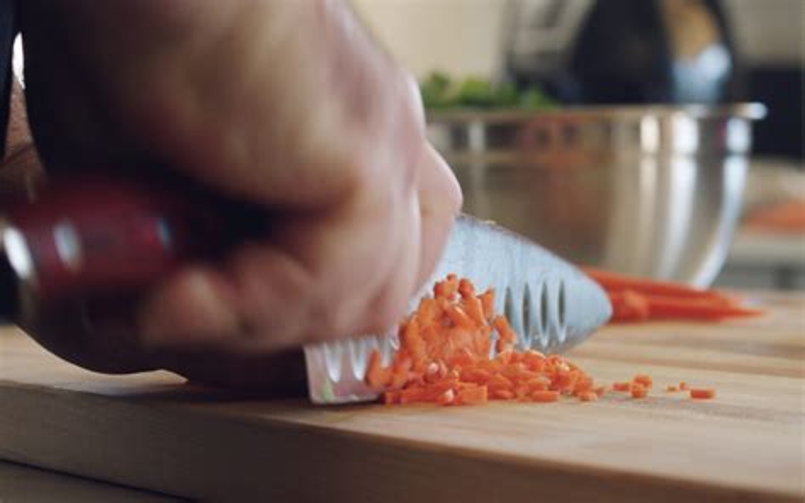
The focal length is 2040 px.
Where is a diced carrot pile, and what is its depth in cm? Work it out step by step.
Position in the image: (478, 357)
Endpoints: (376, 350), (712, 395)
Size in the image = √((712 - 376)² + (395 - 350)²) = 339 px
Real size ≈ 14.6 cm
Distance = focal length × real size / size in the image = 2040 × 14.6 / 339 = 87.9 cm
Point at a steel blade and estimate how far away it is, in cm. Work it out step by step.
Position in the image: (518, 294)
Endpoints: (308, 366), (579, 271)
Size in the image = √((579 - 308)² + (366 - 271)²) = 287 px
Real size ≈ 13.3 cm
Distance = focal length × real size / size in the image = 2040 × 13.3 / 287 = 94.5 cm
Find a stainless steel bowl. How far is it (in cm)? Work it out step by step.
Position in the image: (608, 182)
Endpoints: (435, 145), (741, 199)
Size in the image = √((741 - 435)² + (199 - 145)²) = 311 px
Real size ≈ 19.4 cm
Distance = focal length × real size / size in the image = 2040 × 19.4 / 311 = 127.3 cm
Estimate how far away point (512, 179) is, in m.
1.28
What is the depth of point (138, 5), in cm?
70.8
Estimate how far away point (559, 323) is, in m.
0.98
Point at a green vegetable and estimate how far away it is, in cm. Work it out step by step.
Position in the image: (479, 94)
Endpoints: (420, 89), (556, 102)
Size in the image = √((556 - 420)² + (102 - 89)²) = 137 px
Real size ≈ 8.9 cm
Distance = focal length × real size / size in the image = 2040 × 8.9 / 137 = 132.5 cm
